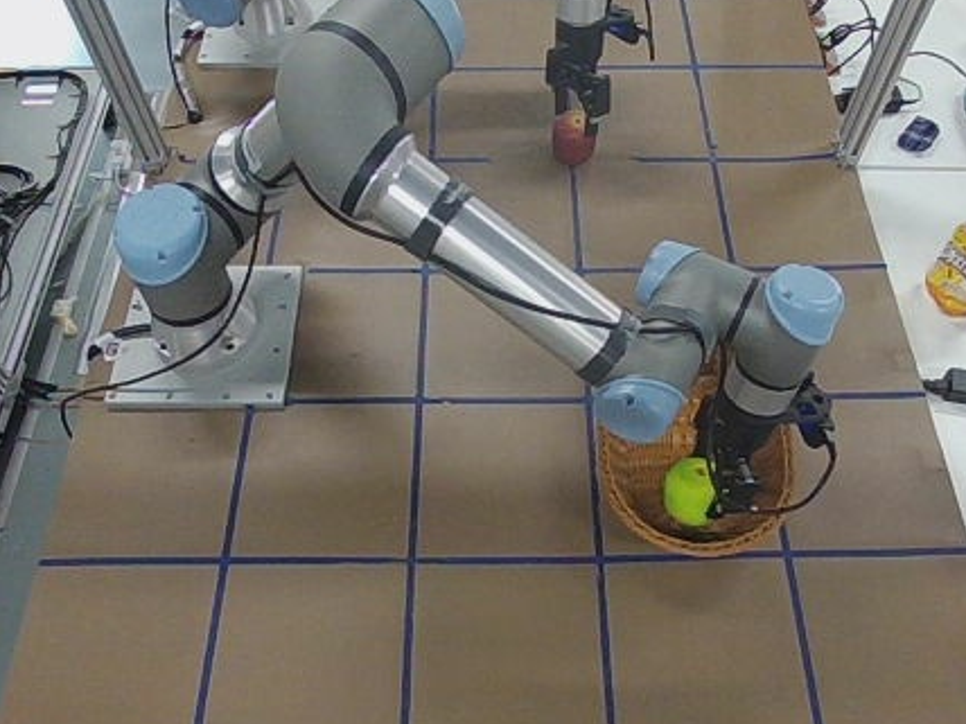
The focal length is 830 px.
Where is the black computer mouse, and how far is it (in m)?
(921, 134), 1.533 m
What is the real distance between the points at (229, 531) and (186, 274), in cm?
33.2
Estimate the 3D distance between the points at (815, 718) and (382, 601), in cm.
53.2
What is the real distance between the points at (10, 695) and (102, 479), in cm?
28.9
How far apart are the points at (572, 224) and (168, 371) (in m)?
0.659
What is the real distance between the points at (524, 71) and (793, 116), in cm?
49.0
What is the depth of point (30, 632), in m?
1.023
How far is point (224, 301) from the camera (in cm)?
112.5
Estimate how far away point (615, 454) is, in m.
1.069
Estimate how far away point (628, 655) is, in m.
1.004
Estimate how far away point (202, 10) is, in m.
1.370
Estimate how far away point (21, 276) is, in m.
2.159
